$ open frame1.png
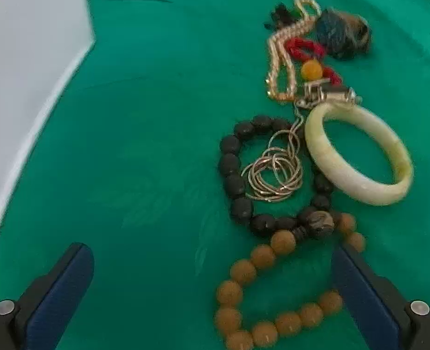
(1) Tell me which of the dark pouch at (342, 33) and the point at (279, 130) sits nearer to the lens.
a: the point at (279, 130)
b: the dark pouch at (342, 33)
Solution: a: the point at (279, 130)
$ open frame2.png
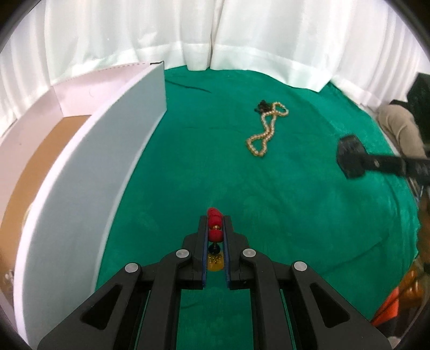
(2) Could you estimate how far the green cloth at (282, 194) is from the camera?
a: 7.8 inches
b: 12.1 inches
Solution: a: 7.8 inches
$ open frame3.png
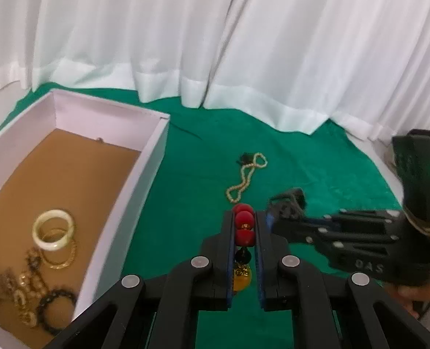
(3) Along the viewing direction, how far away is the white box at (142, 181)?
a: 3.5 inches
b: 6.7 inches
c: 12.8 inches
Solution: c: 12.8 inches
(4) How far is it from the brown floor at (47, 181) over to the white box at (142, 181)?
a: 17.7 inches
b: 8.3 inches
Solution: b: 8.3 inches
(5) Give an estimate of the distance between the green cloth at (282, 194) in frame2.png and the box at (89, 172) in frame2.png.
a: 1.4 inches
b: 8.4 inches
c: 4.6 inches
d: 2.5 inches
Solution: b: 8.4 inches
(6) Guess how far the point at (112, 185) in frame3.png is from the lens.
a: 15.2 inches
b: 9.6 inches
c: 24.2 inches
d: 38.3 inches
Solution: a: 15.2 inches
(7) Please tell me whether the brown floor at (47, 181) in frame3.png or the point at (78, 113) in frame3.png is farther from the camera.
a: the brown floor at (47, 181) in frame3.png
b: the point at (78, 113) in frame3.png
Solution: b: the point at (78, 113) in frame3.png
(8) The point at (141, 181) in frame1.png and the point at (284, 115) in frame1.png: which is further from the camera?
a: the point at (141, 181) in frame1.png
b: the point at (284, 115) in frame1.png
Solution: b: the point at (284, 115) in frame1.png
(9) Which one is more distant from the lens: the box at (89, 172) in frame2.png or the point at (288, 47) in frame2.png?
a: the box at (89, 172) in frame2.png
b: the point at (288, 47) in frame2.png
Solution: b: the point at (288, 47) in frame2.png
